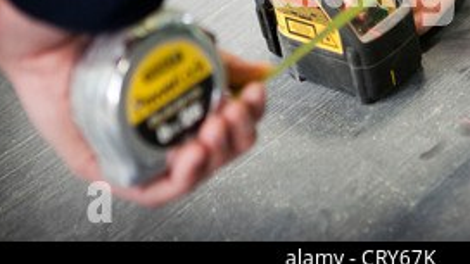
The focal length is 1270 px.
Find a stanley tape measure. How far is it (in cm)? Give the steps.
Pixel: (146, 94)
Edge pixels: (101, 168), (192, 19)
Size in the image = sqrt((192 - 101)^2 + (168 - 19)^2) = 175 px
True size ≈ 8.6 cm
Depth = focal length * true size / size in the image = 1270 * 8.6 / 175 = 62.4 cm
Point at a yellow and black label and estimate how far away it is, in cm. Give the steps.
Pixel: (170, 92)
Edge pixels: (149, 142), (190, 42)
Size in the image = sqrt((190 - 149)^2 + (142 - 42)^2) = 108 px
True size ≈ 5.4 cm
Depth = focal length * true size / size in the image = 1270 * 5.4 / 108 = 63.5 cm
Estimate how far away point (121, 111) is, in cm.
60.9
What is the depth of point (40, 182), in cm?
80.2
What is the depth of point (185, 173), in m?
0.632
